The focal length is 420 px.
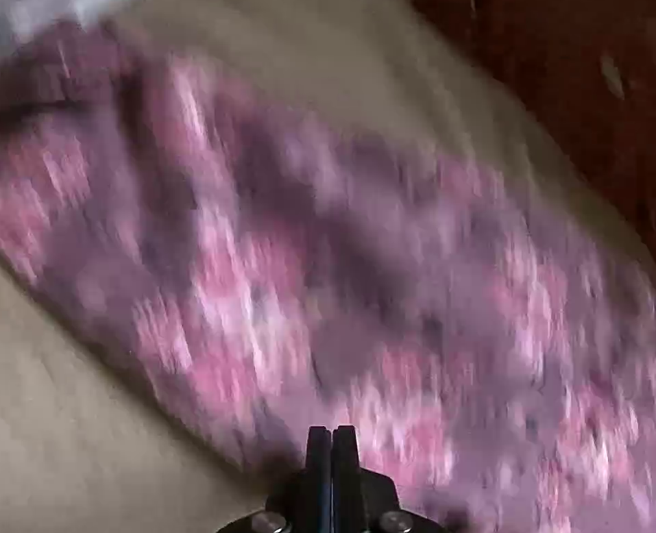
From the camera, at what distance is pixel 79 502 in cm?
11.0

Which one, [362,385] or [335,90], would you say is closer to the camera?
[362,385]

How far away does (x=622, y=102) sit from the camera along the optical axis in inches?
12.23

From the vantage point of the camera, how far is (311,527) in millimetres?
72

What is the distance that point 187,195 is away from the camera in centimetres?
15.7

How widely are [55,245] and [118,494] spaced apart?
9.3 cm

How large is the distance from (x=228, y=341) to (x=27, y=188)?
0.108 m

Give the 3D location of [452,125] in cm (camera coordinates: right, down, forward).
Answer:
(7.5, -8.8, 24.3)

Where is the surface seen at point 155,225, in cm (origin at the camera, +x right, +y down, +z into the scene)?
(-6.4, -1.7, 14.9)

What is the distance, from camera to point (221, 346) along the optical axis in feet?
0.457

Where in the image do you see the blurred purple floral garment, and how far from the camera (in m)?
(351, 292), 0.164 m

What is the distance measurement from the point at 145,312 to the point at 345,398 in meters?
0.076

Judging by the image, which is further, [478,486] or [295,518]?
[478,486]

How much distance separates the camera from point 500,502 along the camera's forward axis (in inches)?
5.71

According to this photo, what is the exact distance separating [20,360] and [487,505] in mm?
189

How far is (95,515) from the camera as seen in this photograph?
0.360 ft

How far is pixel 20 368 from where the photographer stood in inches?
4.74

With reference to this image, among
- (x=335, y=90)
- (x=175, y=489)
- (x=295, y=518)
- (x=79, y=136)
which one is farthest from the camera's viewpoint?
(x=335, y=90)
